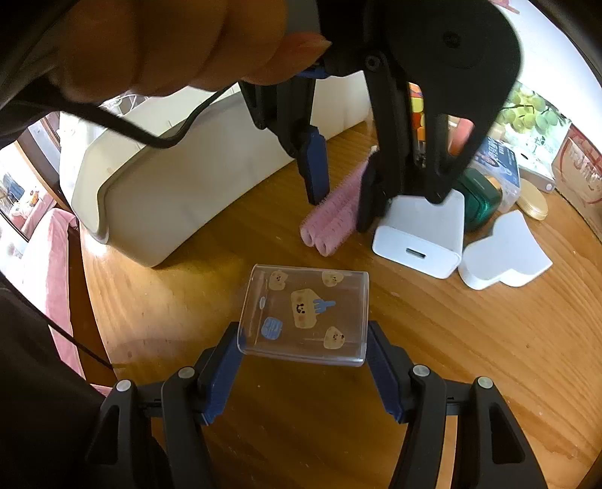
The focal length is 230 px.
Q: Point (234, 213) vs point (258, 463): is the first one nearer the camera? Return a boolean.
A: False
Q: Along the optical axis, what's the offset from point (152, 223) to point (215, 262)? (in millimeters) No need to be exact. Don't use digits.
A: Thirty-three millimetres.
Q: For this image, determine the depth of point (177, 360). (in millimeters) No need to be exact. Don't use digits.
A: One hundred twenty-nine millimetres.
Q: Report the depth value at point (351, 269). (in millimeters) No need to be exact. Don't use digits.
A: One hundred forty-seven millimetres.
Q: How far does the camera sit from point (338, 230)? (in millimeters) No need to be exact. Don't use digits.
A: One hundred forty millimetres.
